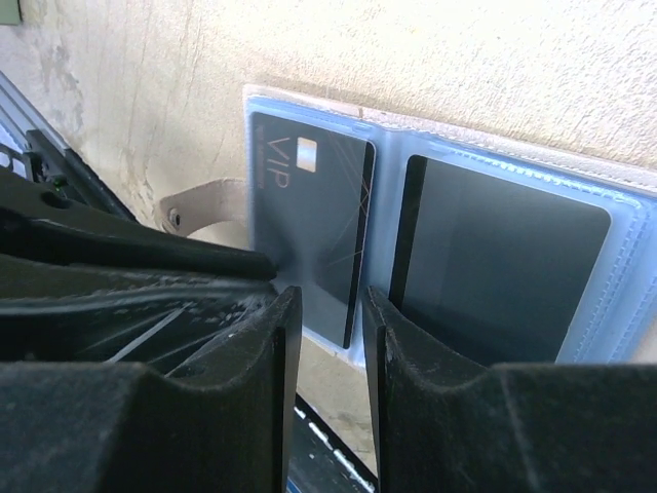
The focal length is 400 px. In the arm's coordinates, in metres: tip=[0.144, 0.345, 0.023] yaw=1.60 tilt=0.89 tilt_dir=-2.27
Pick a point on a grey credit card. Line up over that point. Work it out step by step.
Grey credit card: pixel (311, 172)
Where the gripper would land: (344, 289)
Error right in the image ≈ -0.012 m
Error up in the image ≈ 0.043 m
Image right, in the arm's axes = (cos(yaw), sin(yaw)) = (cos(1.60), sin(1.60)) = (-0.029, 1.000)
Image up, in the arm's axes = (-sin(yaw), cos(yaw)) = (-1.000, -0.029)
Move = error right * image right + error up * image up = -0.012 * (-0.029, 1.000) + 0.043 * (-1.000, -0.029) = (-0.043, -0.013) m
Goal = tip + move = (0.144, 0.345) + (-0.043, -0.013) = (0.101, 0.332) m
Distance to move = sqrt((-0.043)^2 + (-0.013)^2) = 0.045 m
Lined up to begin with (within 0.02 m)? 0.045 >= 0.02, so no
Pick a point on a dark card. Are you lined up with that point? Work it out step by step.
Dark card: pixel (496, 256)
Where the gripper would land: (344, 289)
Error right in the image ≈ 0.055 m
Error up in the image ≈ 0.026 m
Image right, in the arm's axes = (cos(yaw), sin(yaw)) = (cos(1.60), sin(1.60)) = (-0.029, 1.000)
Image up, in the arm's axes = (-sin(yaw), cos(yaw)) = (-1.000, -0.029)
Move = error right * image right + error up * image up = 0.055 * (-0.029, 1.000) + 0.026 * (-1.000, -0.029) = (-0.028, 0.054) m
Goal = tip + move = (0.144, 0.345) + (-0.028, 0.054) = (0.116, 0.399) m
Distance to move = sqrt((-0.028)^2 + 0.054^2) = 0.061 m
Lined up (within 0.02 m)? 0.061 >= 0.02, so no
